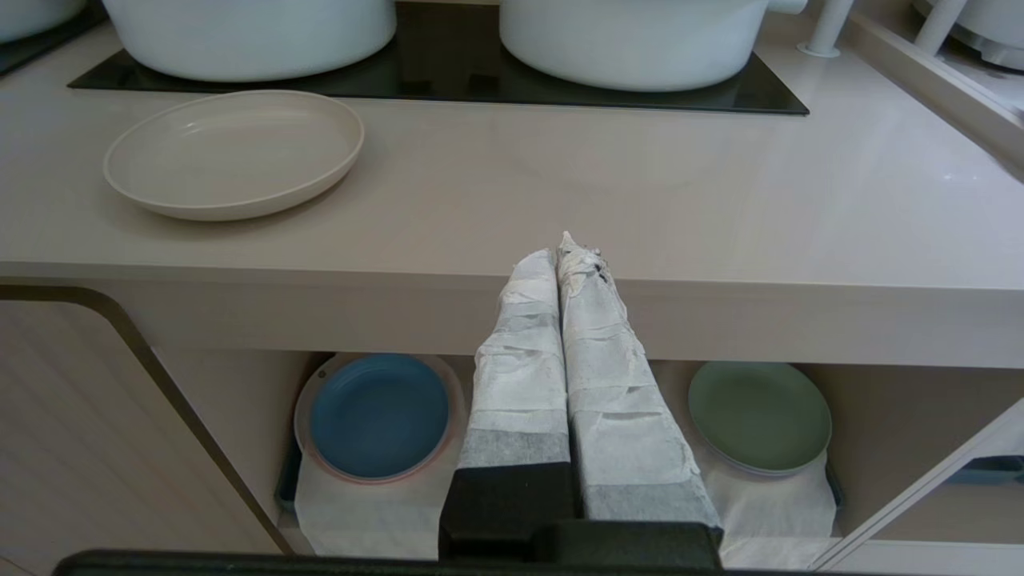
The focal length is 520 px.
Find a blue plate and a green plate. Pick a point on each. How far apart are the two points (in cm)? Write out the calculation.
Blue plate: pixel (378, 421), depth: about 72.1 cm
Green plate: pixel (758, 409), depth: about 72.7 cm
Difference in the image plane: about 53.5 cm
Depth difference = 72.7 - 72.1 = 0.6 cm
Total distance = sqrt(difference in the image plane^2 + depth difference^2) = sqrt(53.5^2 + 0.6^2) = 53.5 cm
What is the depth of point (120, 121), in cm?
47.6
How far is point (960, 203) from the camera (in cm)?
42.6
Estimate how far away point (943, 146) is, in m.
0.496
